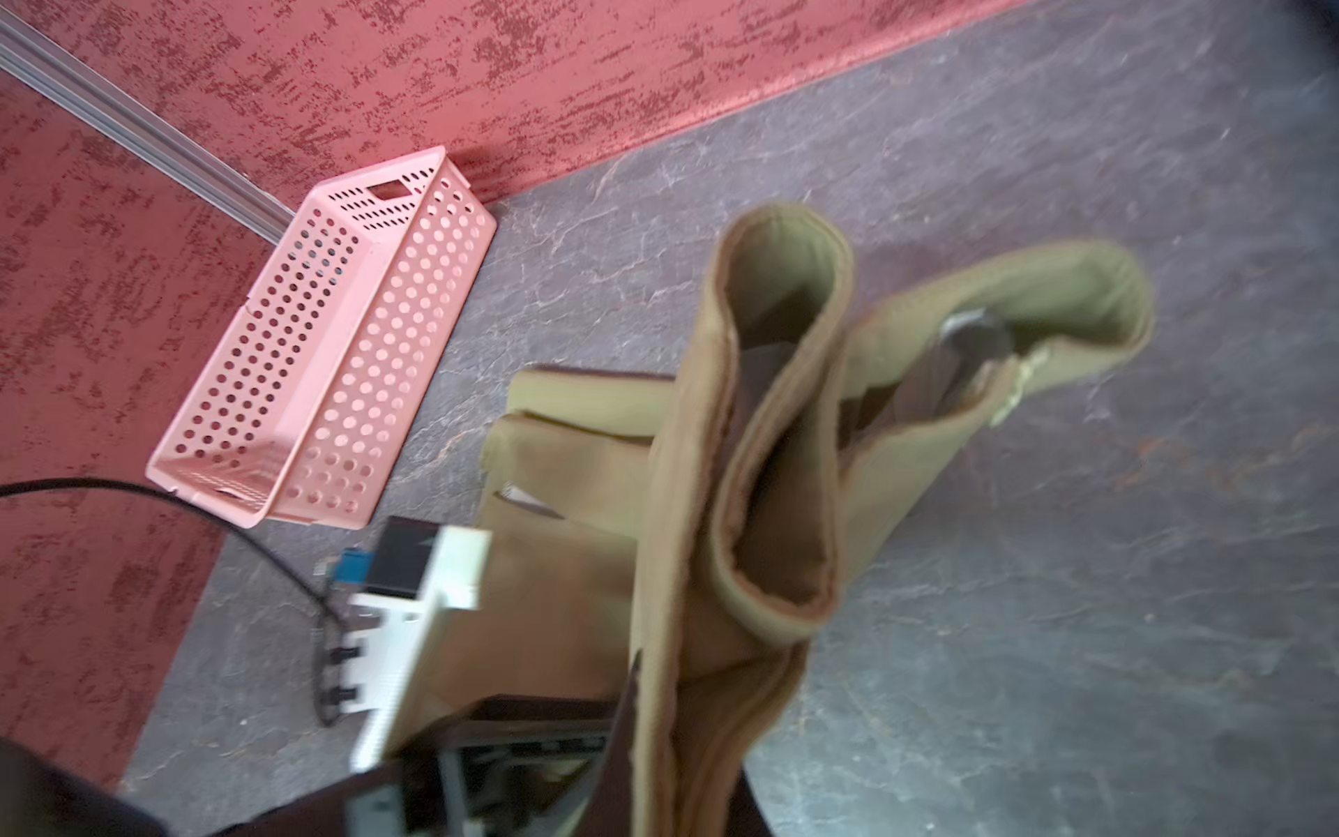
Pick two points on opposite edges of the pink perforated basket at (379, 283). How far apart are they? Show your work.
Actual size ≈ 32.7 cm
Edge pixels: (238, 524), (452, 165)
Size in the image = √((452 - 238)² + (524 - 165)²) = 418 px
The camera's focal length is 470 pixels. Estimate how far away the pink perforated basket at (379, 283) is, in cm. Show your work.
Distance from the camera = focal length × actual size / size in the image = 470 × 32.7 / 418 = 36.8 cm
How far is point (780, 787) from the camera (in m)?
0.21
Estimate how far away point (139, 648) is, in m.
0.49
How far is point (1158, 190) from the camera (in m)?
0.24
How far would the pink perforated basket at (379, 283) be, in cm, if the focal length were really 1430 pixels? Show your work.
Distance from the camera = focal length × actual size / size in the image = 1430 × 32.7 / 418 = 111.9 cm
